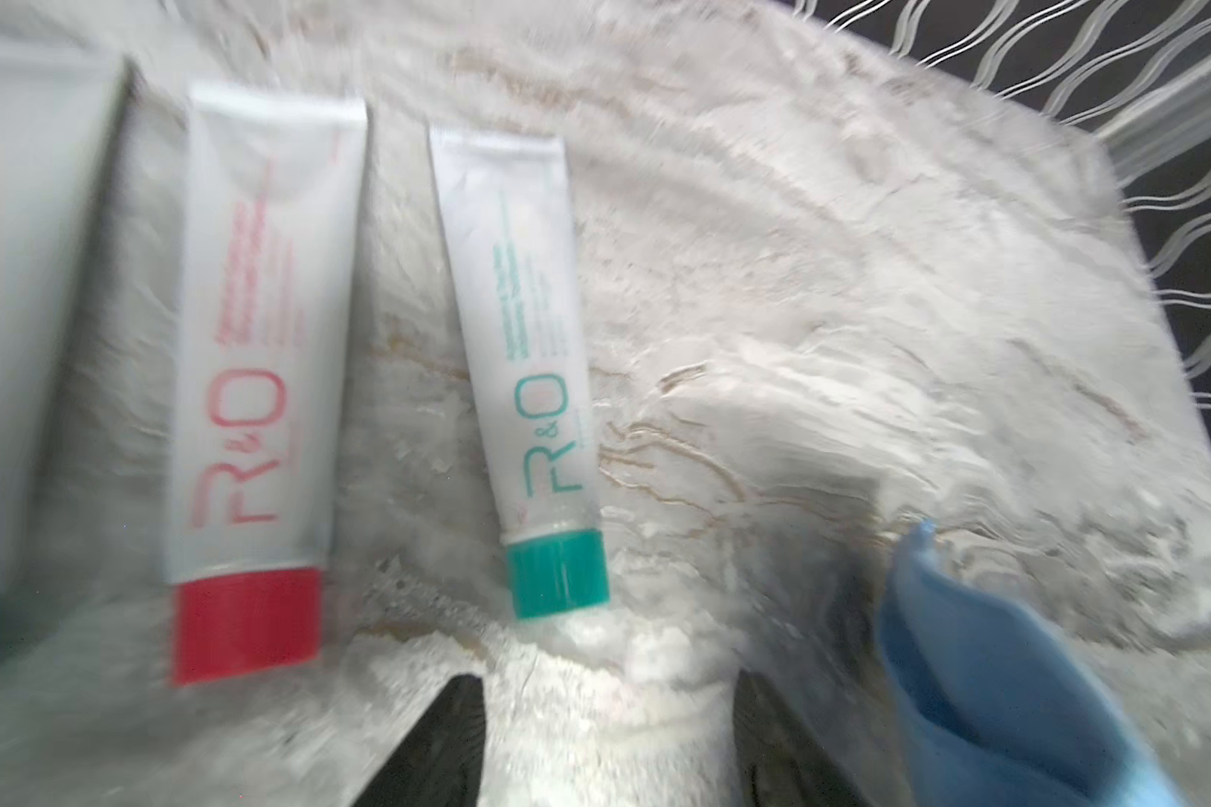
In reality, the teal tube located at (519, 347) is 3.6 cm wide.
At its longest, the teal tube located at (519, 347) measures roughly 16.3 cm.
The photo places the red tube located at (258, 370) at a depth of 12.3 cm.
